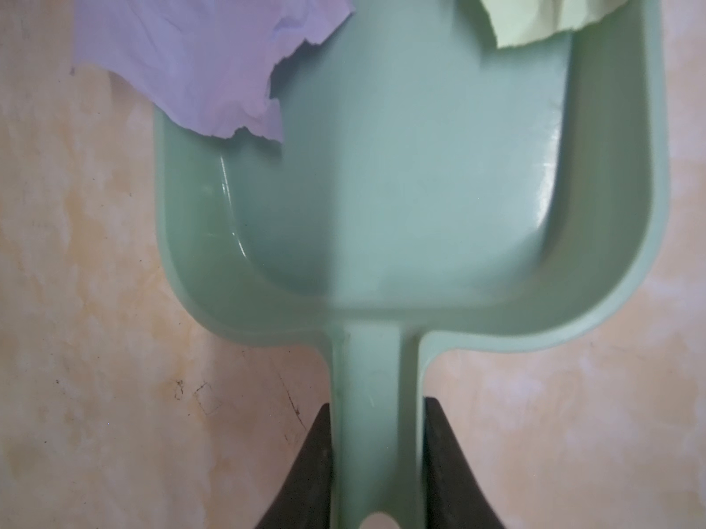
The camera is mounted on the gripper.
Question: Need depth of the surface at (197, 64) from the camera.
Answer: 97 mm

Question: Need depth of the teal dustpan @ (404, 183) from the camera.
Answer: 103 mm

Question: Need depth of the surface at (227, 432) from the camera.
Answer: 145 mm

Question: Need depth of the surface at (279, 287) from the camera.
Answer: 121 mm

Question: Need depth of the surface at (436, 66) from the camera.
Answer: 94 mm

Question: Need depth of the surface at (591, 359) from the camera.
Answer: 99 mm

